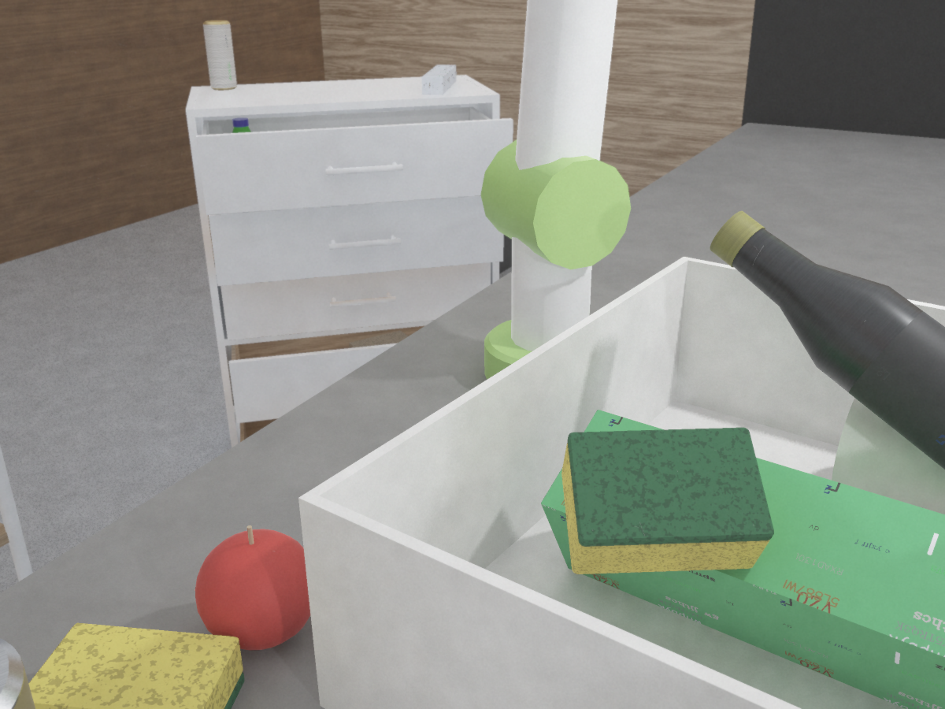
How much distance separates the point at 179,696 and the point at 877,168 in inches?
54.18

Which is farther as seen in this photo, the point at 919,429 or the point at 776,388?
the point at 776,388

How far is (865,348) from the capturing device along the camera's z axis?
0.499 metres

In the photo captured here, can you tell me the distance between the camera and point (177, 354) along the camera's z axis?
262.5 cm

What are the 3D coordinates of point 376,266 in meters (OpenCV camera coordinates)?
(-0.186, -0.171, 1.794)

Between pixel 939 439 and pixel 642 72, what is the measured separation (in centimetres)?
354.3

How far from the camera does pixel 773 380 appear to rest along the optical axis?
67.9cm

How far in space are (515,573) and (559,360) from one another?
0.129m

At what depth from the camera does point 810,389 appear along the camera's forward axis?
664mm

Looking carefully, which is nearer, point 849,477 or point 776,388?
point 849,477

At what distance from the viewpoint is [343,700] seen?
436 millimetres

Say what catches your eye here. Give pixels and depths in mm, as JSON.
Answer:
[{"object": "sponge", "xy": [664, 500], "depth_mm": 413}]

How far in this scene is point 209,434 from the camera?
7.210ft

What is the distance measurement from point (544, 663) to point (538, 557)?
0.683 feet

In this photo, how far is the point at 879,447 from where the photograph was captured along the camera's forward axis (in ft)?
1.786

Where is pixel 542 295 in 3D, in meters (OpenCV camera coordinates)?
(0.055, -0.047, 0.723)

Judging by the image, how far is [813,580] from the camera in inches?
16.61
